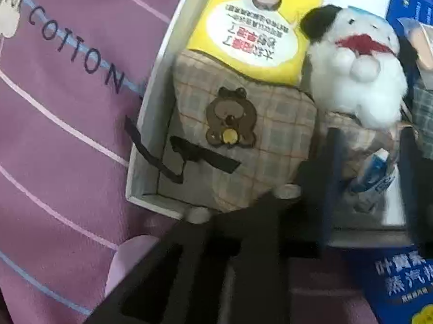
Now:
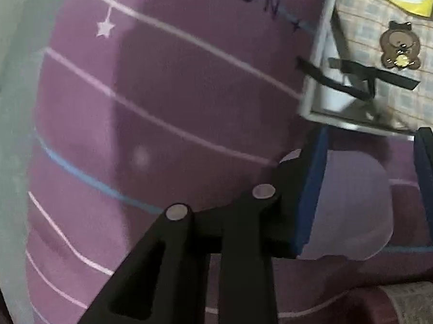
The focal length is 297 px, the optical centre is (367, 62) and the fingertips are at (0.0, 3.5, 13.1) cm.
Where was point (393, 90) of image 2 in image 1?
[219, 174]
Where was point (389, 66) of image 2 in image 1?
[214, 143]
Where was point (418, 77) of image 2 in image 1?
[253, 158]
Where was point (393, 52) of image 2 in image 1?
[218, 125]
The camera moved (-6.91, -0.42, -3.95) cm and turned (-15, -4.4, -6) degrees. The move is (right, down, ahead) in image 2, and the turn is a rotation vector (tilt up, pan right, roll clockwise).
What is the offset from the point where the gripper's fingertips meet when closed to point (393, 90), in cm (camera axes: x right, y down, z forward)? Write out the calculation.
In image 1: (219, 174)
Lens distortion: too large to triangulate
Depth ≈ 15.5 cm
Right of the camera = (x − centre x) × depth ÷ focal length = (393 − 367) × 15.5 ÷ 297 = 1.4 cm
Down from the camera = (y − centre y) × depth ÷ focal length = (90 − 62) × 15.5 ÷ 297 = 1.5 cm
From the fingertips = (right, down, depth) − fingertips = (1.4, 1.5, 15.5) − (0.0, 3.5, 13.1) = (1.4, -2.0, 2.4) cm
Between the fingers? no
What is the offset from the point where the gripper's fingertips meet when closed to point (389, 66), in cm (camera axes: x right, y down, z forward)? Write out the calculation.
In image 1: (214, 143)
Lens distortion: too large to triangulate
Depth ≈ 15.8 cm
Right of the camera = (x − centre x) × depth ÷ focal length = (389 − 367) × 15.8 ÷ 297 = 1.2 cm
Down from the camera = (y − centre y) × depth ÷ focal length = (66 − 62) × 15.8 ÷ 297 = 0.2 cm
From the fingertips = (right, down, depth) − fingertips = (1.2, 0.2, 15.8) − (0.0, 3.5, 13.1) = (1.2, -3.3, 2.7) cm
Between the fingers? no
